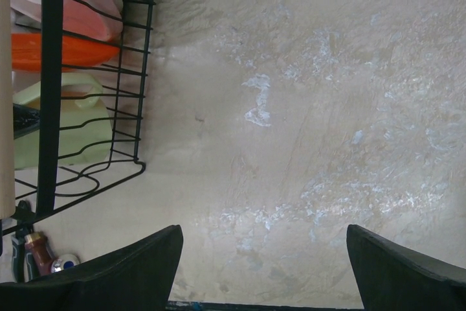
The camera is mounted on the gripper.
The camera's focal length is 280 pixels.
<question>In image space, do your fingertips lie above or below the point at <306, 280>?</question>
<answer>above</answer>
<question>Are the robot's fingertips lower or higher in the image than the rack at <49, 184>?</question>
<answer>lower</answer>
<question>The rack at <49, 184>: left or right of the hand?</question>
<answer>left</answer>
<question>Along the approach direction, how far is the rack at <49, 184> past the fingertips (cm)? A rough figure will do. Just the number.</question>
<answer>8</answer>
